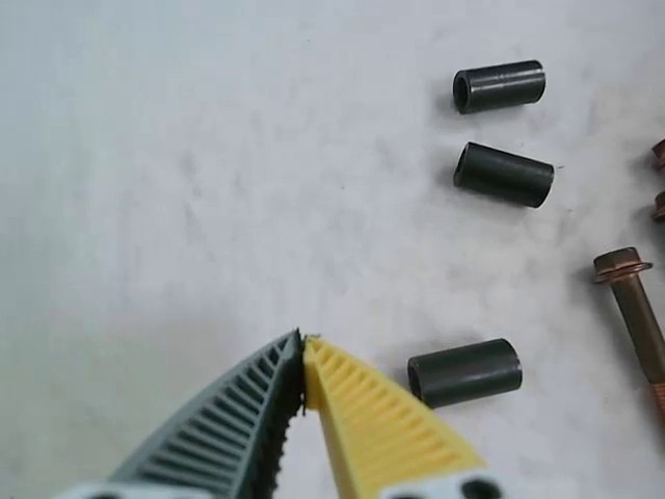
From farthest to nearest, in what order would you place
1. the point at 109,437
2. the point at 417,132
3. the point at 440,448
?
the point at 417,132 → the point at 109,437 → the point at 440,448

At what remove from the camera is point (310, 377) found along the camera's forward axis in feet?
0.382

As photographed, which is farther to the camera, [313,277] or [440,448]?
[313,277]

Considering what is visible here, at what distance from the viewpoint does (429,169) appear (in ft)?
0.624

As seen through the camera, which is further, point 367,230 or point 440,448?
point 367,230

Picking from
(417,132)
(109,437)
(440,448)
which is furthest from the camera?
(417,132)

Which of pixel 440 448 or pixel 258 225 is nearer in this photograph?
pixel 440 448

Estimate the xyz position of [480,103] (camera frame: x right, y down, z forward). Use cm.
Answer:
(6.0, -6.1, 19.4)

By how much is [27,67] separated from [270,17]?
10.8 cm

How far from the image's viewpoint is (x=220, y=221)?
182mm

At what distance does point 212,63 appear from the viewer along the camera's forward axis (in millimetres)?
205

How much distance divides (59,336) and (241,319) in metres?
0.064

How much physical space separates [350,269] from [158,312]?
72 millimetres

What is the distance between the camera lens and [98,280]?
17.4 centimetres

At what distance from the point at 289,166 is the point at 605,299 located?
13.0cm

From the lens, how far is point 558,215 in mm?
183

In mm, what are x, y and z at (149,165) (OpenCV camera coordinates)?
(-74, -35, 189)

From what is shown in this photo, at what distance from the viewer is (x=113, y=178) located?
18.7 cm

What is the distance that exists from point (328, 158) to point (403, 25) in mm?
74

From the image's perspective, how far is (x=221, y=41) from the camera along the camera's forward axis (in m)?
0.209

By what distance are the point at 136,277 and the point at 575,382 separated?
0.532 feet

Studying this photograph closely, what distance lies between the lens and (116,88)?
0.658ft

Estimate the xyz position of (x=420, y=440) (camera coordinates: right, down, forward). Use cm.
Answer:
(1.6, 3.6, 9.0)
